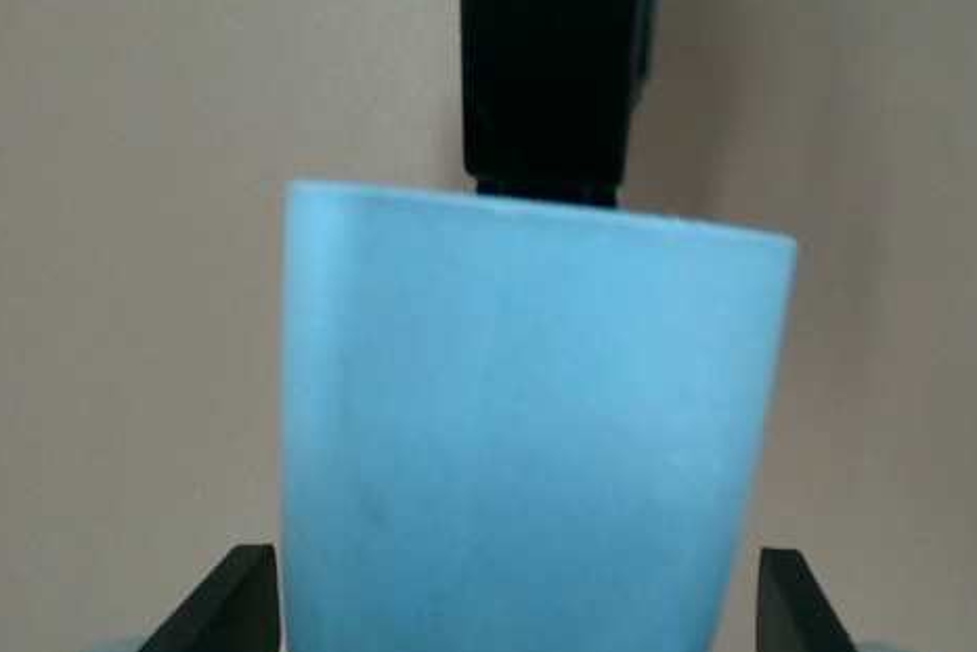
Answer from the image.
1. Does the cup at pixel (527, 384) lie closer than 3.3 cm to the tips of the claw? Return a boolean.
false
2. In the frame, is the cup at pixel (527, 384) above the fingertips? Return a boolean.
true
